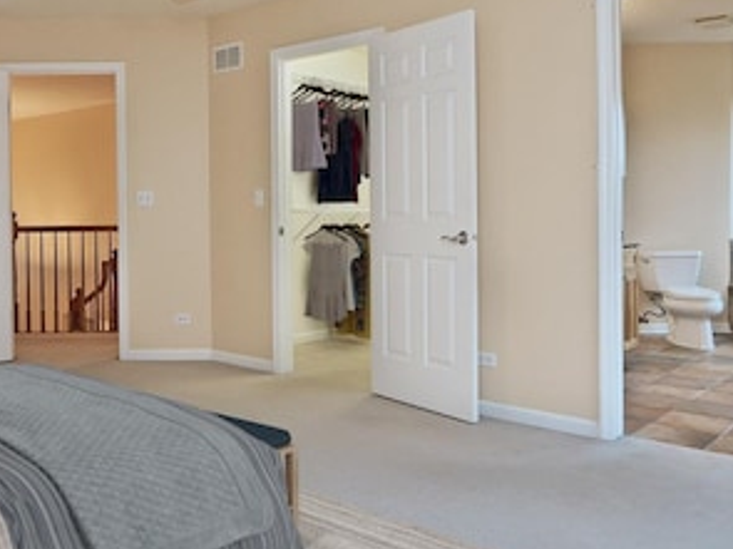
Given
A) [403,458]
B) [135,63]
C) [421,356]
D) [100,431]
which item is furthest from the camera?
[135,63]

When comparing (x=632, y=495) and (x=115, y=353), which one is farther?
(x=115, y=353)

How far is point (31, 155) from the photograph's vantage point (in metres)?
10.6

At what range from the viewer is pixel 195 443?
2091 mm

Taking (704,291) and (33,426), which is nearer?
(33,426)

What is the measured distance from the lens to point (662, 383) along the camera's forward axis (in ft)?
17.0

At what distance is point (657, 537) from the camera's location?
113 inches

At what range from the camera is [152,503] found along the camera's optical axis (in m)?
1.88

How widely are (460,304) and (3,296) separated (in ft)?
10.9

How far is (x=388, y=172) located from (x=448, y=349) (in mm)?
1047

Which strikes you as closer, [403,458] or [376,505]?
[376,505]

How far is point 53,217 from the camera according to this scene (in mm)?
10440

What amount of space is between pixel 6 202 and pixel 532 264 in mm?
3633

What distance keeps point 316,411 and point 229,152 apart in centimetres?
206

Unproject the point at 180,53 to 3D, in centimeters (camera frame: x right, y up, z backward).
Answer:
(-134, 159, -553)

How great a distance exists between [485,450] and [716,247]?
4273 mm

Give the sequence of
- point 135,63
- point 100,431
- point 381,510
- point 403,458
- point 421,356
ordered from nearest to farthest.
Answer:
point 100,431
point 381,510
point 403,458
point 421,356
point 135,63

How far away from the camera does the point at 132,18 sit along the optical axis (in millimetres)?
5402

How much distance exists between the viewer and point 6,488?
1.73 meters

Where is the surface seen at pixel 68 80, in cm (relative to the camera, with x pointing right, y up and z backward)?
(-279, 181, -711)

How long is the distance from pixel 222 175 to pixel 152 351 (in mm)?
1368

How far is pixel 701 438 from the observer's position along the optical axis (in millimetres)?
4021

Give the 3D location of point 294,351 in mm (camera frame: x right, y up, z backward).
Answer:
(-562, -571, -6119)
